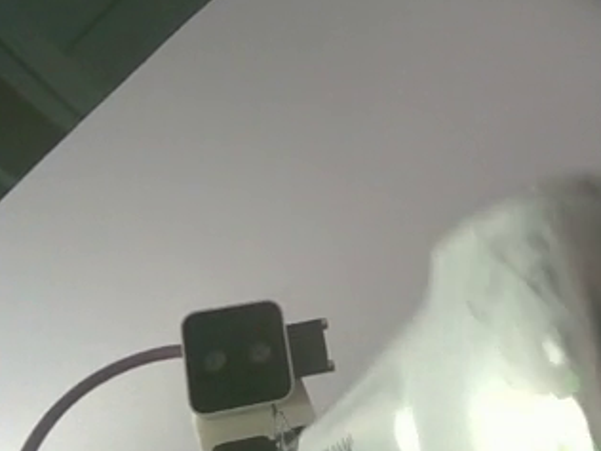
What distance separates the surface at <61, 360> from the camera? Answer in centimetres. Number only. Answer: 82.7
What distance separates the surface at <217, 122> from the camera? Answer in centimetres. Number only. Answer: 86.6
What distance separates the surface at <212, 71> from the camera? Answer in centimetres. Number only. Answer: 88.5
